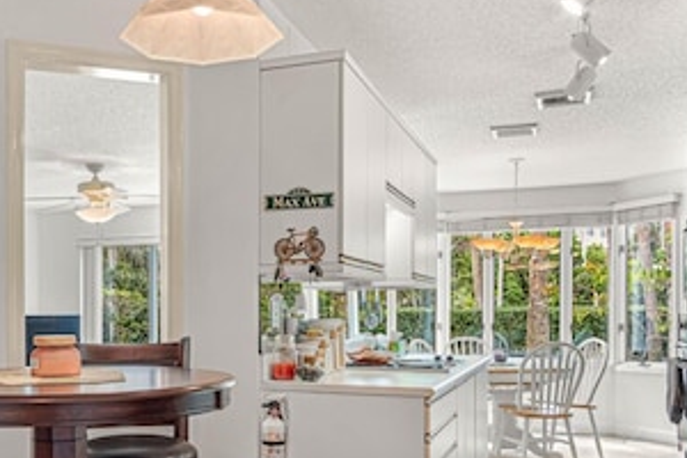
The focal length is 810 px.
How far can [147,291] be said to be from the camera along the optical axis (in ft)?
29.2

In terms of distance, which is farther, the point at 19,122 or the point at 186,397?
the point at 19,122

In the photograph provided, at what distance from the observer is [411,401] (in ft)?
9.35

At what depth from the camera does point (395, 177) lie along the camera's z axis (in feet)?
13.7

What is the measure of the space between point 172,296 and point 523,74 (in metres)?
2.43

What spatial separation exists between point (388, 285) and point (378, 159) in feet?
3.37

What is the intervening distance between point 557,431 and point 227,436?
5.50 metres

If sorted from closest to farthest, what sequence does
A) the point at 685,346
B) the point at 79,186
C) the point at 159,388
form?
the point at 159,388, the point at 685,346, the point at 79,186

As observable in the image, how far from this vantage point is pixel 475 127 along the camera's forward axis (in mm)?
5816

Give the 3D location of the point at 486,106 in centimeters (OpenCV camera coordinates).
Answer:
(84, -73, 526)

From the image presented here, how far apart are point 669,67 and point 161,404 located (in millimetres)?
3765

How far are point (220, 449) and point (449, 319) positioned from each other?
5.82m

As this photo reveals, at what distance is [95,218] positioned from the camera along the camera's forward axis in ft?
23.2

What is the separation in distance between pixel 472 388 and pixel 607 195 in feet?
15.4

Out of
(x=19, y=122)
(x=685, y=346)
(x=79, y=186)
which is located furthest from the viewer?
(x=79, y=186)

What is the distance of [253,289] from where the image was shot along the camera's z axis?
3.03 metres

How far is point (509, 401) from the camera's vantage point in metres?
6.45

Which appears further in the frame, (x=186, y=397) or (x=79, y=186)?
(x=79, y=186)

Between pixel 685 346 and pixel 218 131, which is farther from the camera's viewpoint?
pixel 685 346

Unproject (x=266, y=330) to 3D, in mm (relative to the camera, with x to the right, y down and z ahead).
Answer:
(-296, 392, 3064)

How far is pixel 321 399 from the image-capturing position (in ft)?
9.64

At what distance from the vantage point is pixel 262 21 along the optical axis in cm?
199

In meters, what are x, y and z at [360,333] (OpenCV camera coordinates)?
(0.11, 0.75, 5.78)
